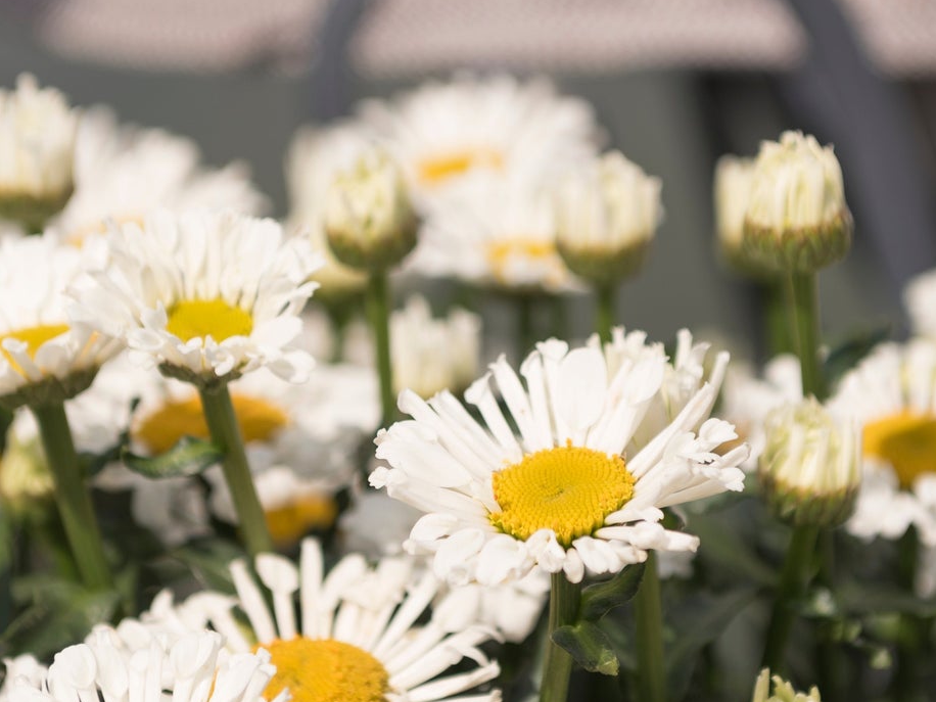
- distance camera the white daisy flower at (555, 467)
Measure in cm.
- Around 39.1 centimeters.
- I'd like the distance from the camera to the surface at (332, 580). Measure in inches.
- 17.2 inches.
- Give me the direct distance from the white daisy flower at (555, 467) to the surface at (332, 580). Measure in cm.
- They're about 6.0 centimeters apart.
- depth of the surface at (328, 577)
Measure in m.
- 0.443 meters from the camera.
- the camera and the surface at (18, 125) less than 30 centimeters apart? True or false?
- False
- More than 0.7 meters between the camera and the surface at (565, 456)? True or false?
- False
